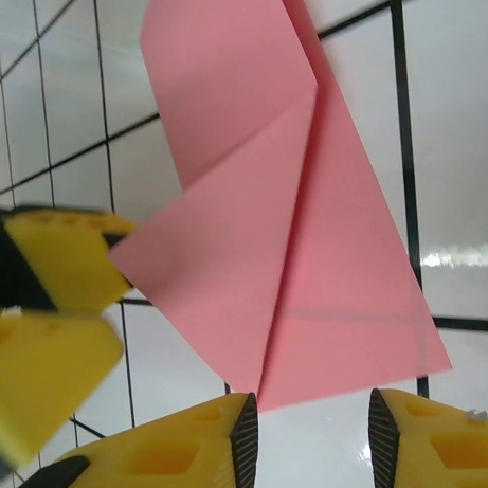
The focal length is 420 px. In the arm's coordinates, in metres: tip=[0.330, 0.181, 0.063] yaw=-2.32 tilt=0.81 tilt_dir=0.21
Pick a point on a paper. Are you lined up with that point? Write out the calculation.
Paper: pixel (277, 267)
Spot straight below the gripper: (421, 361)
Error right in the picture ≈ -0.058 m
Error up in the picture ≈ 0.030 m
Picture right, in the arm's axes = (cos(yaw), sin(yaw)) = (cos(-2.32), sin(-2.32)) = (-0.681, -0.732)
Picture up, in the arm's axes = (-sin(yaw), cos(yaw)) = (0.732, -0.681)
Move = error right · picture right + error up · picture up = -0.058 · (-0.681, -0.732) + 0.030 · (0.732, -0.681) = (0.061, 0.022) m
Goal = tip + move = (0.330, 0.181) + (0.061, 0.022) = (0.391, 0.203) m
Distance to move = √(0.061² + 0.022²) = 0.065 m
Lined up (within 0.02 m)? 0.065 ≥ 0.02, so no
